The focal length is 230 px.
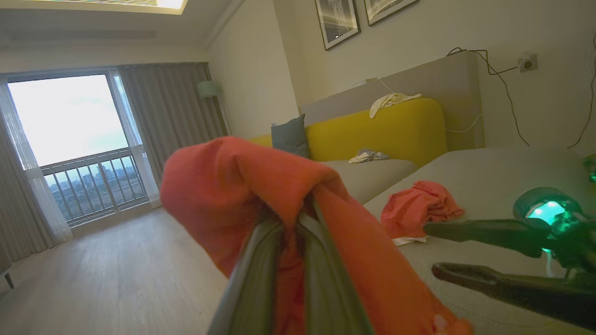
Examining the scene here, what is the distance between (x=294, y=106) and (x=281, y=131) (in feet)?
1.691

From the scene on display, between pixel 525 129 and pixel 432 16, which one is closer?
pixel 525 129

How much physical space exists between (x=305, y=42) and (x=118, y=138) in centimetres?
275.4

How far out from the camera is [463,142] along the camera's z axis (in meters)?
1.383

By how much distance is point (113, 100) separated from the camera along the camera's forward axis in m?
3.016

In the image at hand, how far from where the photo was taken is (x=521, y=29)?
1.241 metres

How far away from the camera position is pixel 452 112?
1.388 m

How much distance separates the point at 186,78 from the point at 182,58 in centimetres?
30.3

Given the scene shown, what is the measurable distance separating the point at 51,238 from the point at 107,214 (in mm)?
573

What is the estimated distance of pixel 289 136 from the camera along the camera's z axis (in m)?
2.046

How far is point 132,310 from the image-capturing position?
108.1cm

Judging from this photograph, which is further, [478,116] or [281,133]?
[281,133]

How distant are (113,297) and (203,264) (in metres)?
0.497

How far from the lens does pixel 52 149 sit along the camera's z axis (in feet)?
8.481

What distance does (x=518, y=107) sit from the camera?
1338mm

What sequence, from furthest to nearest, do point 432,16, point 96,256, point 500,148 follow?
1. point 96,256
2. point 432,16
3. point 500,148

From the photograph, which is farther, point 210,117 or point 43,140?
point 210,117

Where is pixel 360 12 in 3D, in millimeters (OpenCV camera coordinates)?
(562, -1292, 1952)

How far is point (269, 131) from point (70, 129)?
2450 mm

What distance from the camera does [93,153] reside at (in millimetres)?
2848

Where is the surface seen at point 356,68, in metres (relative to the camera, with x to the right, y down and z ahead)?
(0.571, -0.874, 2.132)

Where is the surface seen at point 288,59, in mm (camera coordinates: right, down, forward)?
(-75, -1092, 2437)

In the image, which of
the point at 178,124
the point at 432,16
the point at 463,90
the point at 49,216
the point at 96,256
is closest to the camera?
the point at 463,90
